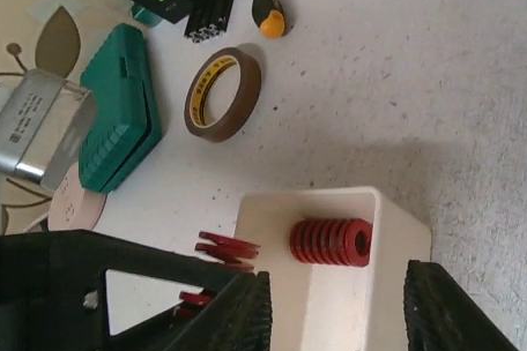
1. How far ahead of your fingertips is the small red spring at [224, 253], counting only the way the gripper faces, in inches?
About 3.7 in, forward only.
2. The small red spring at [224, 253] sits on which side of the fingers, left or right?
It's left for the small red spring at [224, 253].
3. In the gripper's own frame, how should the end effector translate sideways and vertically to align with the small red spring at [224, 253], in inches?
It's 2.0 in left and 3.0 in down in the gripper's frame.
